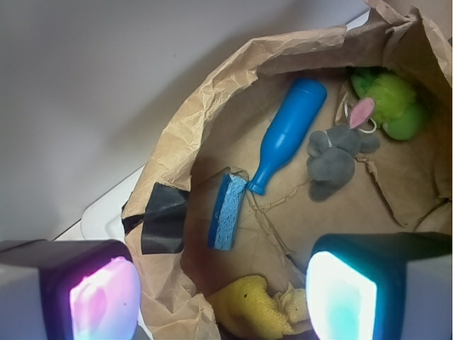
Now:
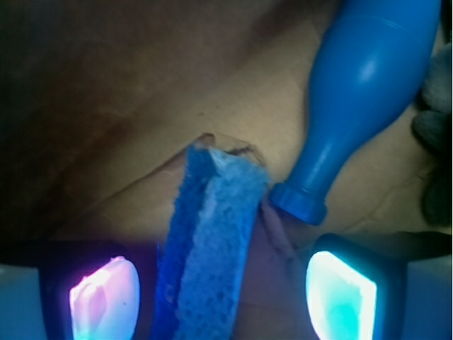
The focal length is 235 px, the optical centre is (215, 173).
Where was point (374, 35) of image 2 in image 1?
[281, 137]
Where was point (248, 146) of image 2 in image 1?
[241, 170]
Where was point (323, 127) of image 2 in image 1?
[265, 165]
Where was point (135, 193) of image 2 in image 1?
[199, 186]
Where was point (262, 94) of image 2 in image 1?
[248, 149]
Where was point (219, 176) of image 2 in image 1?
[232, 181]
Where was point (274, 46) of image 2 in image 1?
[253, 129]
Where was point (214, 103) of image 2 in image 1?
[229, 152]
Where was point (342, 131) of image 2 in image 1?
[271, 167]
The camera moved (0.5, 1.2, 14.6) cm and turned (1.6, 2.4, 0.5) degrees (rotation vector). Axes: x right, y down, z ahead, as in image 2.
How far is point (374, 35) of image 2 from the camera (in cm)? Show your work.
Match in image 1: (281, 137)
Lens distortion: too large to triangulate
Estimated depth ≈ 5.9 cm
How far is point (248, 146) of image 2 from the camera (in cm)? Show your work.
Match in image 1: (241, 170)
Lens distortion: small
With the camera's turn undone = (241, 170) rotated by (-1.6, -2.4, -0.5) degrees = (231, 176)
Parallax in y = 176 - 146 = 30 px
Pixels from centre = 176 - 173 = 3 px
Depth = (focal length * move down - pixels from centre * move ahead) / parallax = (235 * 1.2 - 3 * 14.6) / 30 = (282 - 43.8) / 30 = 238.2 / 30 = 7.9 cm
